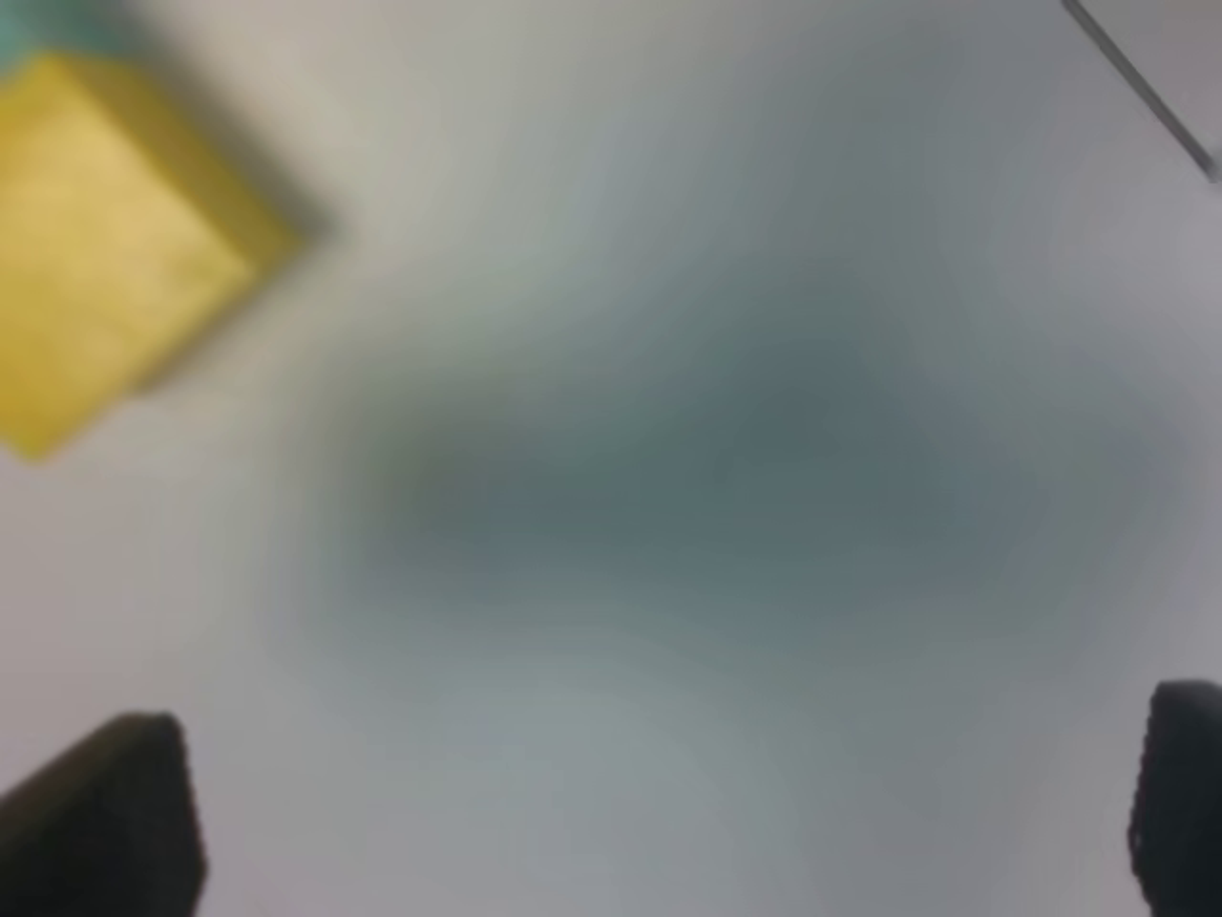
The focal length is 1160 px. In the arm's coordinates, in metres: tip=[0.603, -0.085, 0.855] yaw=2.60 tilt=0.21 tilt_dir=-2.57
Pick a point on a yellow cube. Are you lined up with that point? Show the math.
Yellow cube: pixel (134, 234)
Spot straight below the gripper: (564, 516)
Offset right in the picture ≈ -0.065 m
Offset up in the picture ≈ 0.050 m
Picture right, in the arm's axes = (cos(yaw), sin(yaw)) = (cos(2.60), sin(2.60)) = (-0.857, 0.516)
Picture up, in the arm's axes = (-sin(yaw), cos(yaw)) = (-0.516, -0.857)
Move = offset right × picture right + offset up × picture up = -0.065 × (-0.857, 0.516) + 0.050 × (-0.516, -0.857) = (0.030, -0.076) m
New position = tip + move = (0.603, -0.085) + (0.030, -0.076) = (0.633, -0.161) m
Distance to move = √(0.030² + (-0.076)²) = 0.082 m
Lined up (within 0.02 m)? 0.082 ≥ 0.02, so no
